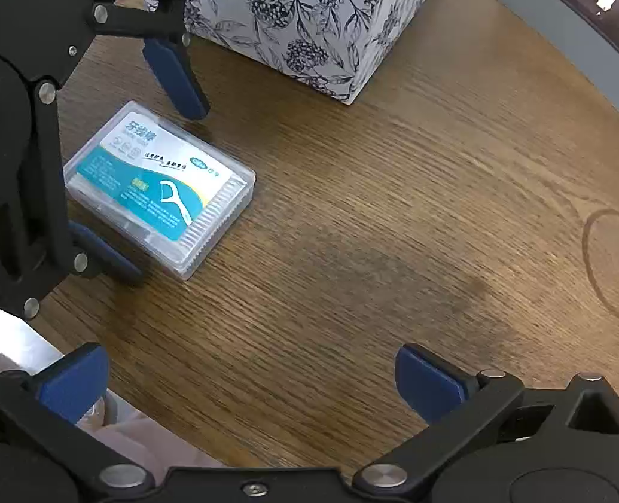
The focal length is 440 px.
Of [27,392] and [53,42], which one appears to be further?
[53,42]

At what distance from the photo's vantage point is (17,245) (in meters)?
0.12

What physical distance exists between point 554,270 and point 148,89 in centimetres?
25.6

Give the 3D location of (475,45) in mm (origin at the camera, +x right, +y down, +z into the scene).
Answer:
(128, -154, 301)

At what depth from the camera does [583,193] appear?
0.861 feet

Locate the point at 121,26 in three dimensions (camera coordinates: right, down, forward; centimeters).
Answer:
(-6.3, -7.9, 13.4)

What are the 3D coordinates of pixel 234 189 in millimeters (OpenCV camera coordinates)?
(-33, -27, 196)

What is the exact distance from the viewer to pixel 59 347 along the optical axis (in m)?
0.18

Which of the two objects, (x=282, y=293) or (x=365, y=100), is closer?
(x=282, y=293)

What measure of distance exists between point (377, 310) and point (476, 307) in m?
0.05

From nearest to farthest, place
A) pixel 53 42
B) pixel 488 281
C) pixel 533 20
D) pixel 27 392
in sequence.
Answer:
1. pixel 27 392
2. pixel 53 42
3. pixel 488 281
4. pixel 533 20

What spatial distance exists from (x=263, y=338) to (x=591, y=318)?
189 millimetres

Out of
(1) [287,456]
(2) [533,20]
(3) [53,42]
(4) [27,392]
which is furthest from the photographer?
(2) [533,20]

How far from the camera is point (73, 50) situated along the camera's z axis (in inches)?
4.66

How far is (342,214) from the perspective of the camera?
22.5cm

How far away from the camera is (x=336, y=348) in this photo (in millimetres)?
199

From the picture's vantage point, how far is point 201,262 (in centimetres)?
20.4

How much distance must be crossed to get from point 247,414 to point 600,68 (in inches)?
16.00

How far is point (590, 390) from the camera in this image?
0.08m

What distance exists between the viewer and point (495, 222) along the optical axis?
239mm

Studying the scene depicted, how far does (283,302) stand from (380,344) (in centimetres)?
4.8

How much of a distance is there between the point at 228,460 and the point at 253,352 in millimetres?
48

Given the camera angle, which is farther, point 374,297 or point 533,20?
point 533,20
